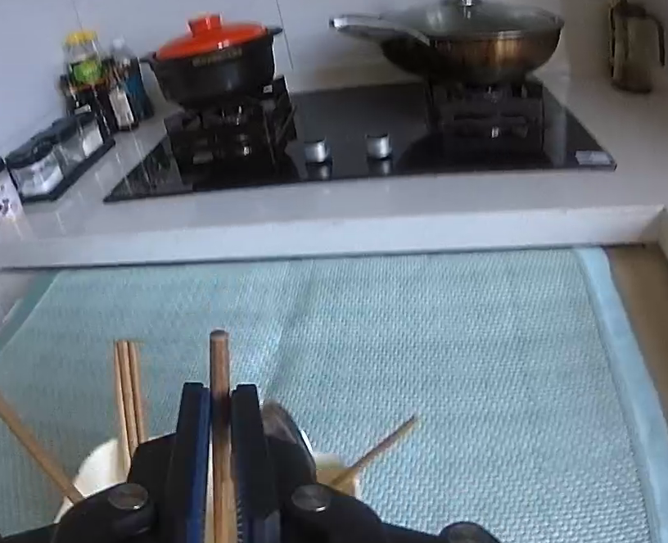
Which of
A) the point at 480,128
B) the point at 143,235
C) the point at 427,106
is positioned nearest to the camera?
the point at 143,235

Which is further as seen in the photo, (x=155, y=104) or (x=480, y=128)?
(x=155, y=104)

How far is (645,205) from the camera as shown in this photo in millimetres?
521

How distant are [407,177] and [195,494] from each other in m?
0.60

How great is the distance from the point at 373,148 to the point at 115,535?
2.161 ft

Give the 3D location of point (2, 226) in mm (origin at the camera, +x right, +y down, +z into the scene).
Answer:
(-560, -78, 724)

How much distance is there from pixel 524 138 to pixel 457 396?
441 mm

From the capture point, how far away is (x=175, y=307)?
0.58m

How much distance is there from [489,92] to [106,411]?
674 millimetres

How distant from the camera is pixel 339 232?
1.931 ft

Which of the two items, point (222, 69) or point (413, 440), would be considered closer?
point (413, 440)

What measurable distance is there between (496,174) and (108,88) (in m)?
0.83

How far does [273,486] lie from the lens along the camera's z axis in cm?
8.2

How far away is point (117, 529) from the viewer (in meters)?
0.07

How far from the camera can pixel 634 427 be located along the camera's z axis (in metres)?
0.37

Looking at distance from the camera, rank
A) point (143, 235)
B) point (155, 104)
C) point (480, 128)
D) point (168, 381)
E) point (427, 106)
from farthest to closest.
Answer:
point (155, 104), point (427, 106), point (480, 128), point (143, 235), point (168, 381)

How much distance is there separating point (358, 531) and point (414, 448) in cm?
34.5

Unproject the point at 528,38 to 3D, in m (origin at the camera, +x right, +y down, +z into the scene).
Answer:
(0.289, -0.316, 0.617)

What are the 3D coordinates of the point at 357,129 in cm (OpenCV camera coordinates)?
(4.3, -22.8, 80.0)

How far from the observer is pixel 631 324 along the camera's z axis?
1.511 ft

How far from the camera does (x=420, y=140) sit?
737mm

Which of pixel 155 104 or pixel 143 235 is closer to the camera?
pixel 143 235

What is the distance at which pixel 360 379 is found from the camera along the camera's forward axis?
0.46m
